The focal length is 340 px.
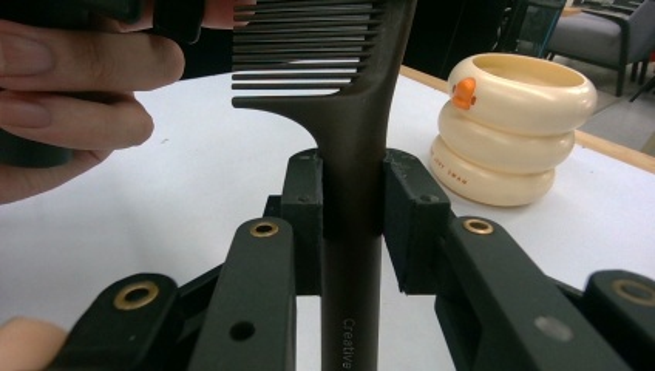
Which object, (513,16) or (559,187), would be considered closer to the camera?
(559,187)

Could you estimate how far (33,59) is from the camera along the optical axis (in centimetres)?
10.1

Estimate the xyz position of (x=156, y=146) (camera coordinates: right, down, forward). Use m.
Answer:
(-0.162, -0.037, 0.318)

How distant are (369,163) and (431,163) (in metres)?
0.219

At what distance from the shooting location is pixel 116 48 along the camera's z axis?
11.6cm

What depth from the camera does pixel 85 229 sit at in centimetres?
22.7

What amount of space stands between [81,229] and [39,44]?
16.6 centimetres

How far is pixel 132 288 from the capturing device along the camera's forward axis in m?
0.060

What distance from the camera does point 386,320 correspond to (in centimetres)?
18.7

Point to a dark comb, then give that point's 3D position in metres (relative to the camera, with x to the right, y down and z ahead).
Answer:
[351,116], at (0.006, -0.018, 0.087)

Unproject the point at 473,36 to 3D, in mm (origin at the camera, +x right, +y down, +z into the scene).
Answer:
(581, -590, 1323)

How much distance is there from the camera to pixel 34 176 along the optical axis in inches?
5.08

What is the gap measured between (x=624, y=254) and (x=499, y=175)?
0.101 metres

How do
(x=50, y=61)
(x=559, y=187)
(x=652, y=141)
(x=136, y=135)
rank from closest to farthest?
(x=50, y=61), (x=136, y=135), (x=559, y=187), (x=652, y=141)

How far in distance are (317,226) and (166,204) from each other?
0.214 metres

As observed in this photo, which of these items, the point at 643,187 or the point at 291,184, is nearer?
the point at 291,184

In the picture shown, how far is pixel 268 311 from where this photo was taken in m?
0.051

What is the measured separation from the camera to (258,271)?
6.0cm
